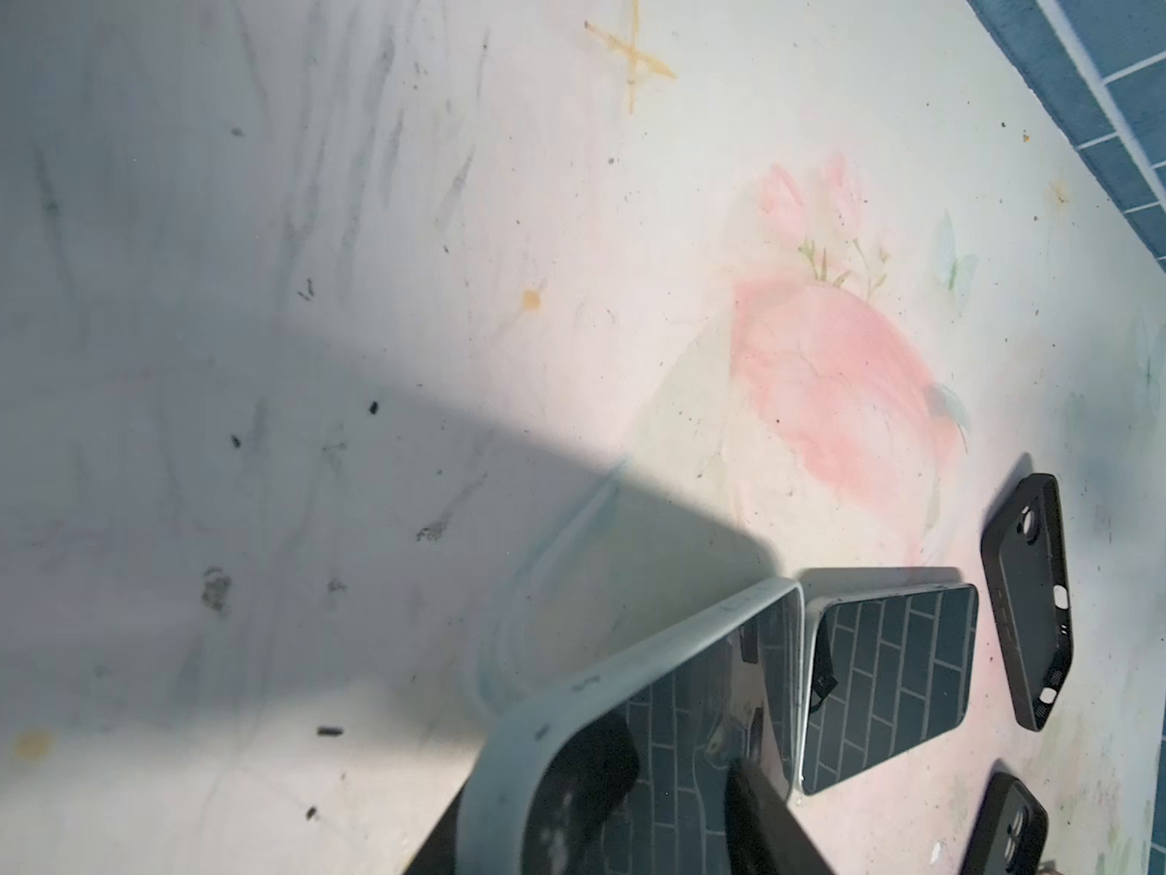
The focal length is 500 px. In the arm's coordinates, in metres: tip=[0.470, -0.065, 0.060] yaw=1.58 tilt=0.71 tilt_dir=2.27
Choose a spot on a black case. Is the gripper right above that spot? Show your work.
Black case: pixel (1023, 551)
Going straight down, the gripper lands at: (508, 691)
Gap right in the image ~ 0.332 m
Gap up in the image ~ 0.007 m
Image right, in the arm's axes = (cos(yaw), sin(yaw)) = (cos(1.58), sin(1.58)) = (-0.009, 1.000)
Image up, in the arm's axes = (-sin(yaw), cos(yaw)) = (-1.000, -0.009)
Move = gap right * image right + gap up * image up = 0.332 * (-0.009, 1.000) + 0.007 * (-1.000, -0.009) = (-0.010, 0.332) m
New position = tip + move = (0.470, -0.065) + (-0.010, 0.332) = (0.460, 0.267) m
Distance to move = sqrt((-0.010)**2 + 0.332**2) = 0.332 m
Lined up (within 0.02 m)? 0.332 >= 0.02, so no
